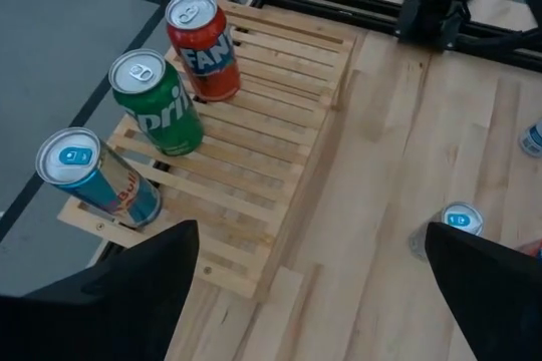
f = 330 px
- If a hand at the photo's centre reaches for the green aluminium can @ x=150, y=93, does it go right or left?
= left
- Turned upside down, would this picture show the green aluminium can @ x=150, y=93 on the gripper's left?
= no
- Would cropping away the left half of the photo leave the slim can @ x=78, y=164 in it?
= no
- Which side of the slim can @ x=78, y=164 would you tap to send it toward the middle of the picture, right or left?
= left
